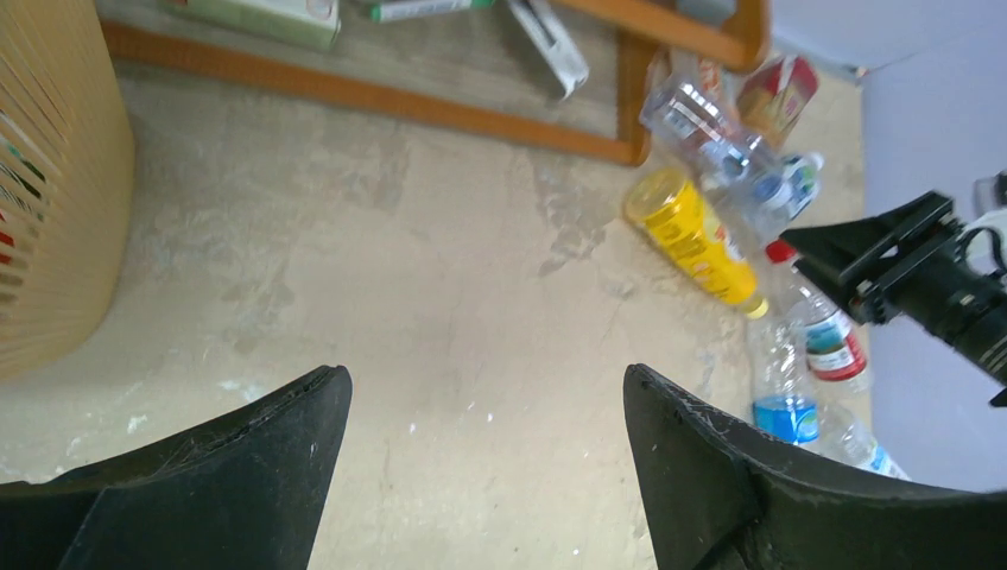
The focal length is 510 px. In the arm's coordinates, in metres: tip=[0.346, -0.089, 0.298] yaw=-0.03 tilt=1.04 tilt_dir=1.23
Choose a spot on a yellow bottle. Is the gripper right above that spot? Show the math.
Yellow bottle: at (669, 213)
Spot straight below the gripper: (326, 359)
Error right in the image: about 0.295 m
Error up in the image: about 0.139 m
Image right, in the arm's axes = (cos(yaw), sin(yaw)) = (cos(-0.03), sin(-0.03)) = (1.000, -0.030)
Image up, in the arm's axes = (-sin(yaw), cos(yaw)) = (0.030, 1.000)
Move = error right * image right + error up * image up = 0.295 * (1.000, -0.030) + 0.139 * (0.030, 1.000) = (0.299, 0.130) m
New position = tip + move = (0.346, -0.089) + (0.299, 0.130) = (0.645, 0.041) m
Distance to move = sqrt(0.299^2 + 0.130^2) = 0.326 m
Lined up (within 0.02 m)? 0.326 >= 0.02, so no
